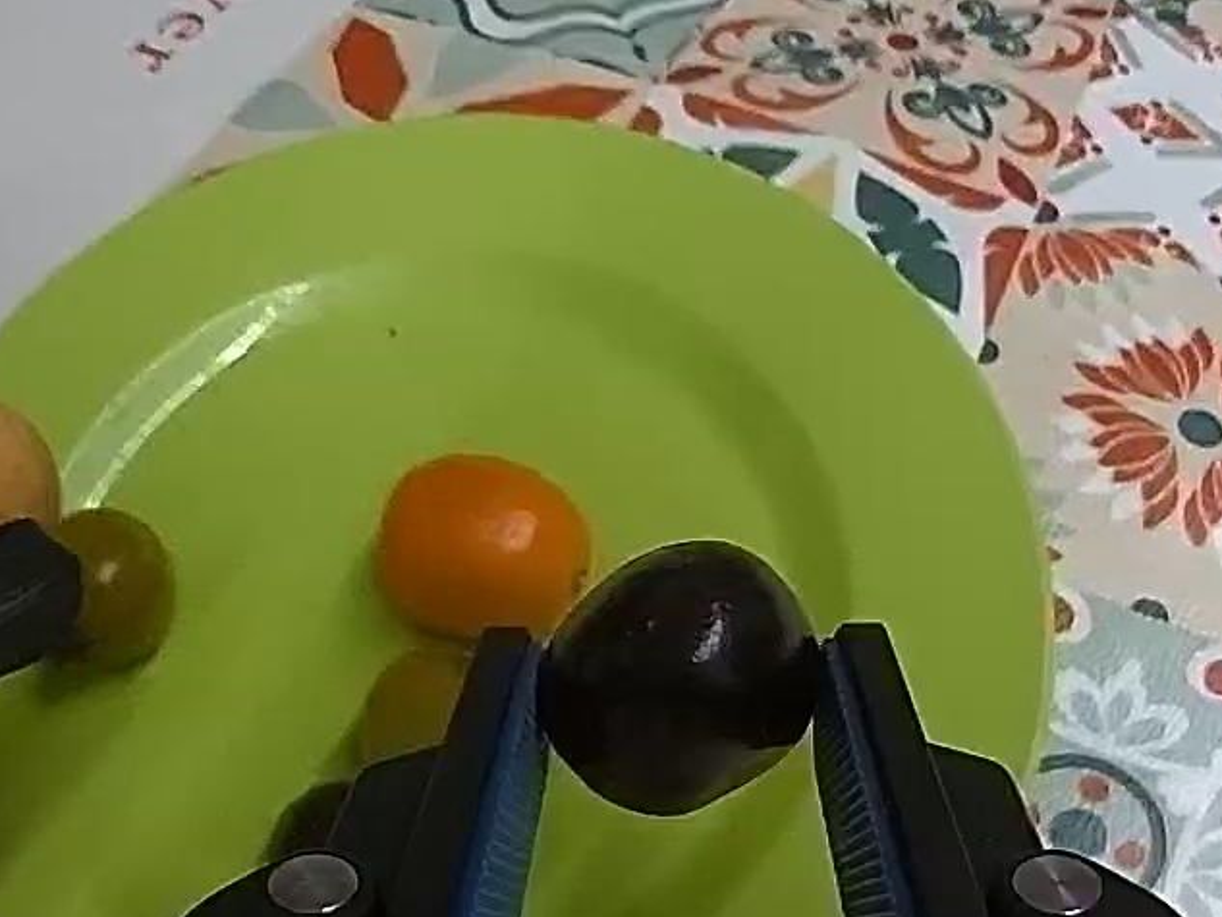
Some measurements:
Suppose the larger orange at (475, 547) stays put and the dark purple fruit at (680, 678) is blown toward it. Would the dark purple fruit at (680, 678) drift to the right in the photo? No
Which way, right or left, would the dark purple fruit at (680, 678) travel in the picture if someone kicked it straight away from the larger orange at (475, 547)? Right
